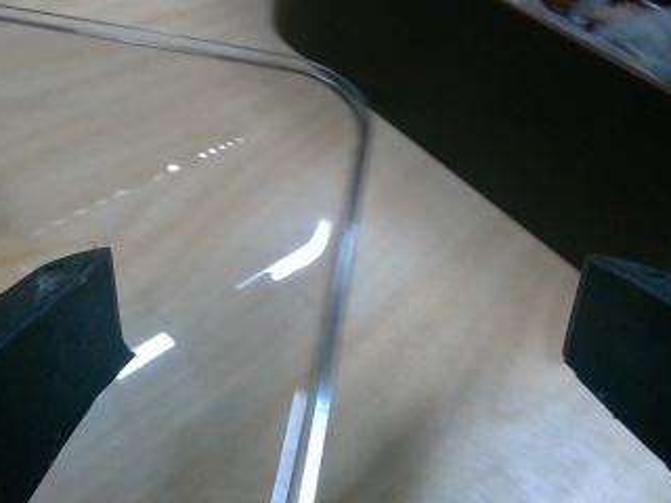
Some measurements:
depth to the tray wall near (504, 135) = 6.1 inches.
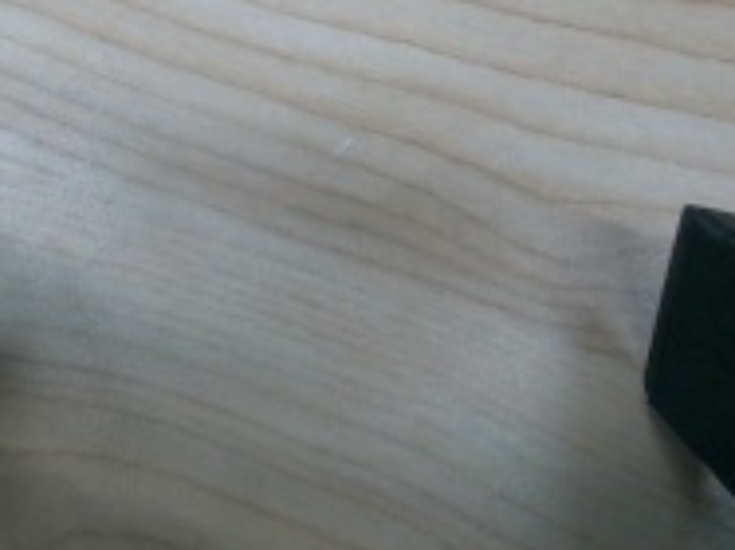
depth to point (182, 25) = 4.7 inches.
